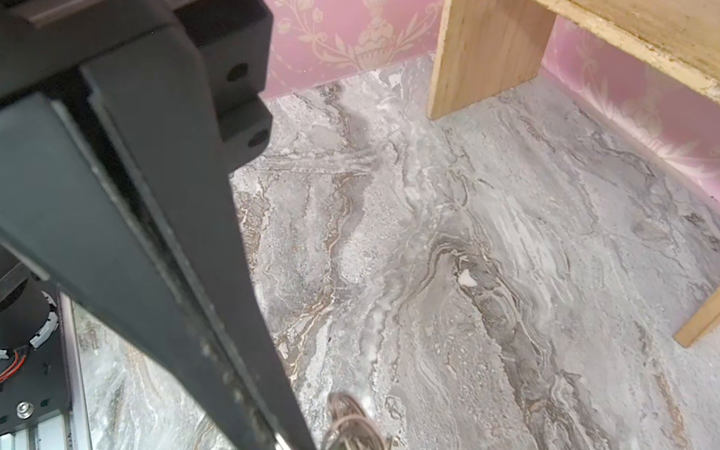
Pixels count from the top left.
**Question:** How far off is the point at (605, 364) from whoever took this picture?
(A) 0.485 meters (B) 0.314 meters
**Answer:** A

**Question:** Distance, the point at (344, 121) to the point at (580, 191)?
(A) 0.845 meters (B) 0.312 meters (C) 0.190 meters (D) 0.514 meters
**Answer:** B

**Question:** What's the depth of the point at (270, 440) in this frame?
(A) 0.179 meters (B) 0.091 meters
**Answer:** B

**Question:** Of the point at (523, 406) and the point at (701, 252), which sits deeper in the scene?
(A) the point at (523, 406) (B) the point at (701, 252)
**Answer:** B

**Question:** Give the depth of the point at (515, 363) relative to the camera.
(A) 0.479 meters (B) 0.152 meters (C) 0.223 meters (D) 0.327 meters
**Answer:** A

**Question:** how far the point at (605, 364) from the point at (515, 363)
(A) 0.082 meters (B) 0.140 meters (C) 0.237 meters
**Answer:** A

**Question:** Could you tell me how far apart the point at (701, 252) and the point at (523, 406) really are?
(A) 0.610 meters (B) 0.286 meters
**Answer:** B

